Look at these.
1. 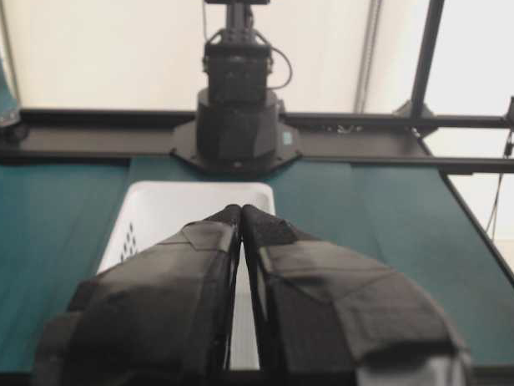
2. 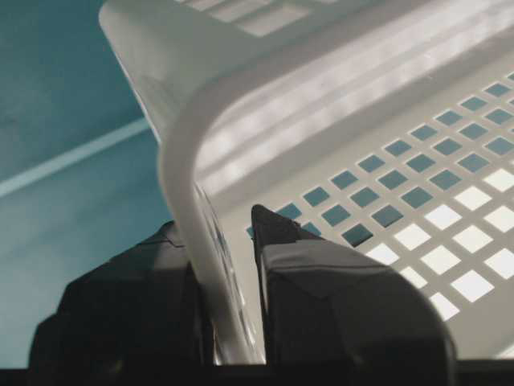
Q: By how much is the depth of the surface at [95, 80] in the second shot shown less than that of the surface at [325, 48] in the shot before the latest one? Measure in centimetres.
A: 83 centimetres
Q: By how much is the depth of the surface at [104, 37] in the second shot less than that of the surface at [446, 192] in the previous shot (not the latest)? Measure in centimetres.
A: 29 centimetres
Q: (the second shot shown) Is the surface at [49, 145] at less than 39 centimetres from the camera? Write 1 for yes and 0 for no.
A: 0
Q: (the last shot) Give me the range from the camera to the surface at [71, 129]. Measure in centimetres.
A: 55 centimetres
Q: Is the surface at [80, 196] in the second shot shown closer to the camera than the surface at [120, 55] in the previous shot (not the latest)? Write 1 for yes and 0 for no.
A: 1
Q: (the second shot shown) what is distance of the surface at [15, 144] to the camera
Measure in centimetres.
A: 53 centimetres
